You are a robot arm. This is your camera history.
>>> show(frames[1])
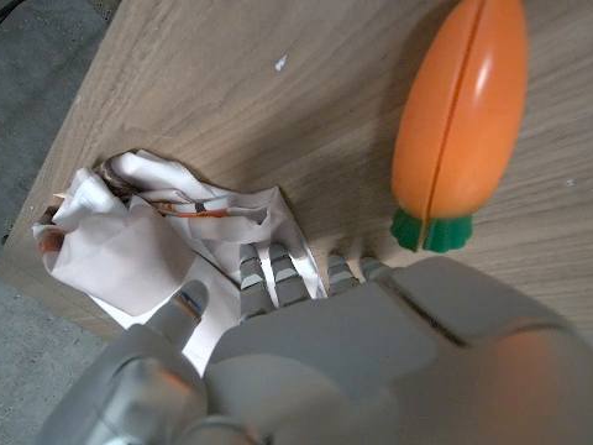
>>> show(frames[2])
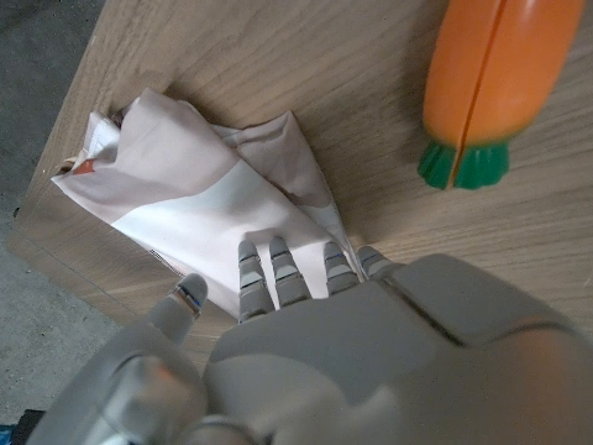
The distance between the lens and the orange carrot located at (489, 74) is 10.3 centimetres.
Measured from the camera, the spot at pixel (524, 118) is 11.2 centimetres away.
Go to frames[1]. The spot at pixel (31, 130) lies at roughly 70.9 centimetres from the camera.
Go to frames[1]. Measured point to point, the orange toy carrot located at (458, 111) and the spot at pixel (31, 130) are 105.8 centimetres apart.
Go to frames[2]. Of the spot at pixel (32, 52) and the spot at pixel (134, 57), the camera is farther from the spot at pixel (32, 52).
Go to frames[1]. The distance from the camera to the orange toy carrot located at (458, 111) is 10.0 centimetres.
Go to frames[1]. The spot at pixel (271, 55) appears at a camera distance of 12.9 centimetres.
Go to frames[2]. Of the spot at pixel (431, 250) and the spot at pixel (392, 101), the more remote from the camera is the spot at pixel (431, 250).
